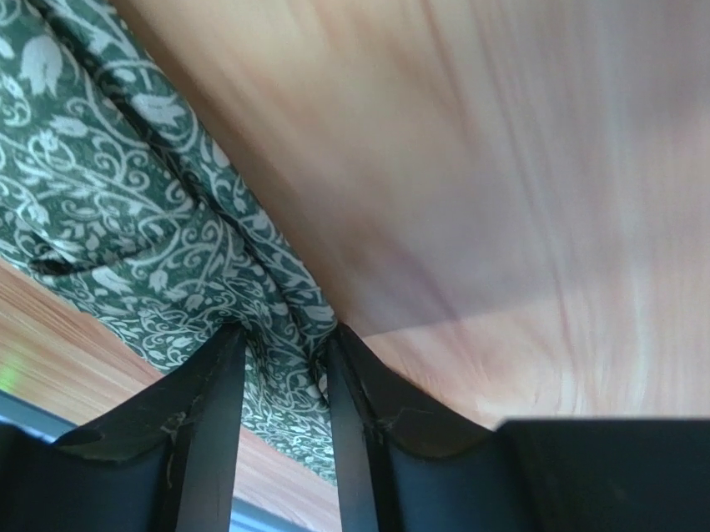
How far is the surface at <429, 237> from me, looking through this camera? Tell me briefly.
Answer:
0.118 meters, roughly.
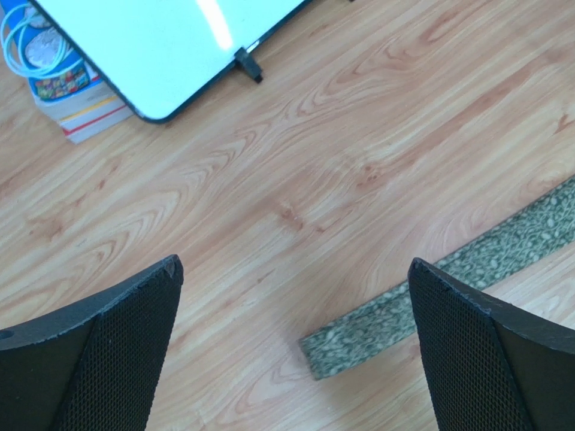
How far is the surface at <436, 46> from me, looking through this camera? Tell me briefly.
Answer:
0.410 meters, roughly.
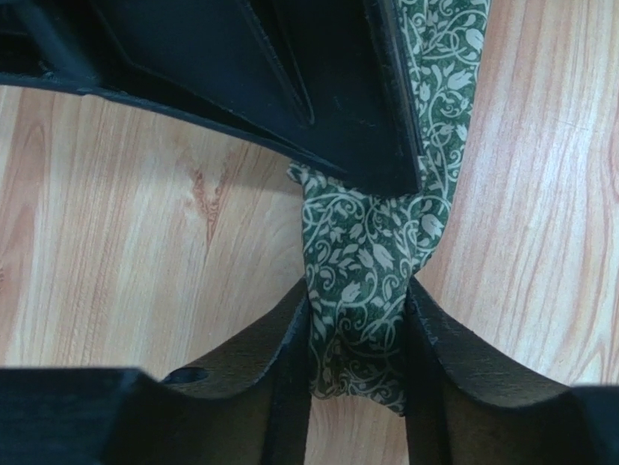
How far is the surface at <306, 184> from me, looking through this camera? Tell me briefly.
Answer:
0.139 meters, roughly.
